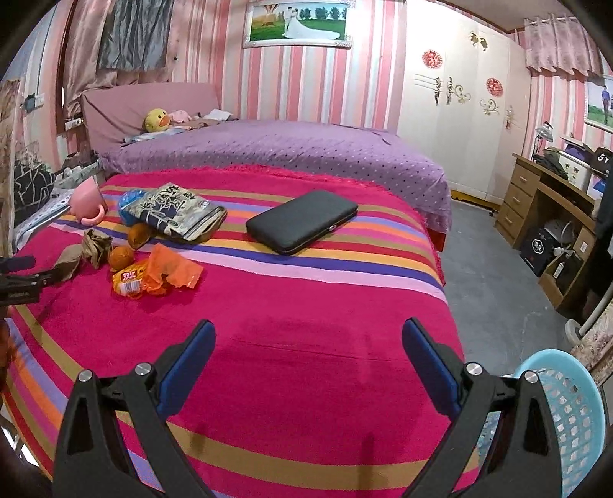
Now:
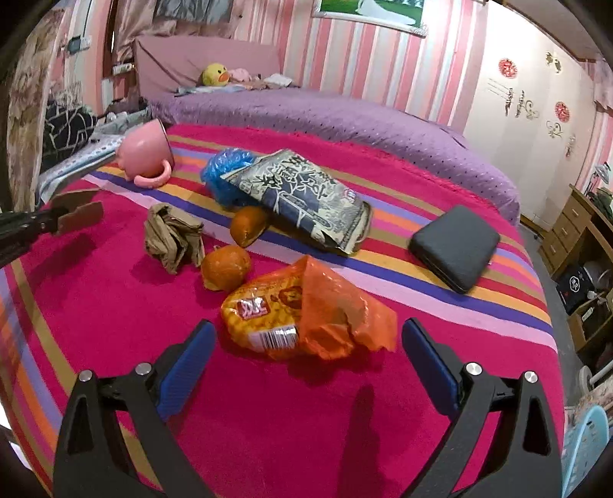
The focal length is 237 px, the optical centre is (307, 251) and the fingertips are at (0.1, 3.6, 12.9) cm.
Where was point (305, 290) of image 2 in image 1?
[150, 260]
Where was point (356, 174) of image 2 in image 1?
[226, 189]
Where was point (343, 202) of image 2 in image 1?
[195, 209]
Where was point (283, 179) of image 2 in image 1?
[157, 202]
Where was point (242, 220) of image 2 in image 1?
[131, 232]
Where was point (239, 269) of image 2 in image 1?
[123, 256]
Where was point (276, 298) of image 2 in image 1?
[142, 271]
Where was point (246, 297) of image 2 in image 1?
[126, 271]
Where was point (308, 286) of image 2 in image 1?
[152, 258]
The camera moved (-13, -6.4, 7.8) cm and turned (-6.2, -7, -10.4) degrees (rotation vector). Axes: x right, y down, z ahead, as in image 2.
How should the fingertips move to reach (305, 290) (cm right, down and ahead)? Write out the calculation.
Same point in image 1: (150, 260)
Lens distortion: too large to triangulate
Depth ≈ 14.0 cm
Right of the camera = (x - centre x) * depth / focal length = (305 - 307) * 14.0 / 237 = -0.1 cm
Down from the camera = (y - centre y) * depth / focal length = (290 - 251) * 14.0 / 237 = 2.3 cm
From the fingertips = (right, down, depth) - fingertips = (-0.1, 2.3, 14.0) - (0.1, 3.6, 12.9) = (-0.2, -1.3, 1.1) cm
Between the fingers? maybe
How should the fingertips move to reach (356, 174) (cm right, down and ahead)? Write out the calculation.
Same point in image 1: (226, 189)
Lens distortion: too large to triangulate
Depth ≈ 29.9 cm
Right of the camera ≈ 6.6 cm
Down from the camera ≈ -10.2 cm
From the fingertips = (right, down, depth) - fingertips = (6.6, -10.2, 29.9) - (0.1, 3.6, 12.9) = (6.5, -13.8, 17.0) cm
Between the fingers? no
